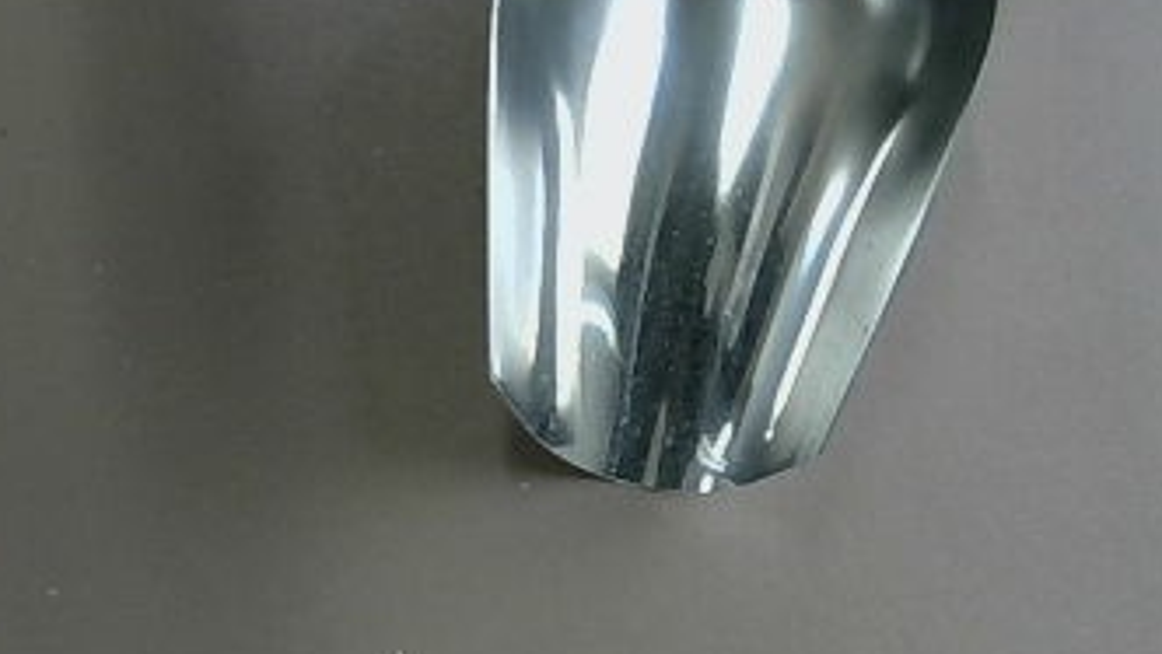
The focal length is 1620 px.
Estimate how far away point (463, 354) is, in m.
0.342
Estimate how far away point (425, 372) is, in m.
0.341
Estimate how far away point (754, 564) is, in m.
0.341
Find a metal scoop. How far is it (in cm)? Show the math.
Pixel: (743, 8)
Opposite edges: (495, 54), (981, 54)
Size in pixels = 981 − 495 = 486 px
Physical size ≈ 9.4 cm
Depth = focal length × physical size / size in pixels = 1620 × 9.4 / 486 = 31.3 cm
